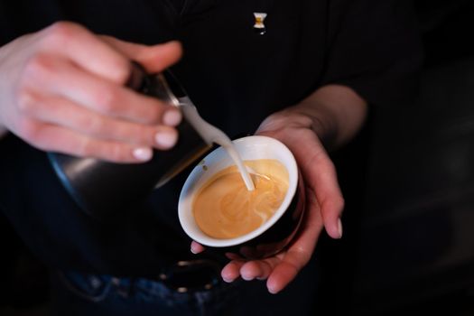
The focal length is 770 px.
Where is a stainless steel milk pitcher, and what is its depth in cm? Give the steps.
Position in the image: (131, 178)
Endpoints: (79, 205), (187, 98)
Apparent span = √((187 − 79)² + (205 − 98)²) = 152 px
Real span ≈ 10.1 cm
Distance from the camera = focal length × real span / apparent span = 770 × 10.1 / 152 = 51.2 cm
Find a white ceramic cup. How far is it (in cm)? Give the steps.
Position in the image: (271, 227)
Endpoints: (179, 201), (304, 199)
Apparent span = √((304 − 179)² + (201 − 199)²) = 125 px
Real span ≈ 9.7 cm
Distance from the camera = focal length × real span / apparent span = 770 × 9.7 / 125 = 59.8 cm
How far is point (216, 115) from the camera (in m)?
0.712
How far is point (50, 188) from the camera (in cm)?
69.6
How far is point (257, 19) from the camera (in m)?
0.687
